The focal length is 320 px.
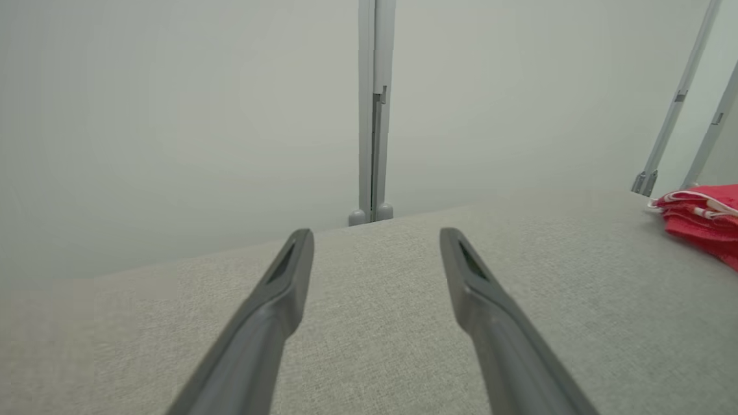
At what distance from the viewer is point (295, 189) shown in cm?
64.7

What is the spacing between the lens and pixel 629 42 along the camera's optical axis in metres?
0.774

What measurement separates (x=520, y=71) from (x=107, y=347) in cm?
83.6

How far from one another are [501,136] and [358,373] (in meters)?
0.715

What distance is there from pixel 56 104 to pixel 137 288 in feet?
1.172

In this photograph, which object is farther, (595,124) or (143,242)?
(595,124)

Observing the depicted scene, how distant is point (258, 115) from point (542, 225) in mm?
486

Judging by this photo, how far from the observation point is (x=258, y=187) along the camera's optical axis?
61.8 cm

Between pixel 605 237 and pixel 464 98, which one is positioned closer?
pixel 605 237

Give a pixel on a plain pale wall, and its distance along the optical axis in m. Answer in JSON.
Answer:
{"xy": [164, 97], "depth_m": 0.506}

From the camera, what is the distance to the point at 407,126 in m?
0.684

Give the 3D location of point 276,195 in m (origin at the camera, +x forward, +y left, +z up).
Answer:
(0.637, 0.182, 0.025)

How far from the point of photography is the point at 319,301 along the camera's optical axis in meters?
0.275

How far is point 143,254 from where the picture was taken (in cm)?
59.3

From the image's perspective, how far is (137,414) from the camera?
0.190 meters

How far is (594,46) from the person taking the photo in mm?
747

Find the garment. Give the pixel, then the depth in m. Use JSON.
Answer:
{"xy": [728, 226], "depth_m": 0.319}

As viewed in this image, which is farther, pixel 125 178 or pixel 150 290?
pixel 125 178

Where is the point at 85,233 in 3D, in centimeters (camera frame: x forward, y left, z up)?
(54.4, 48.1, -4.4)
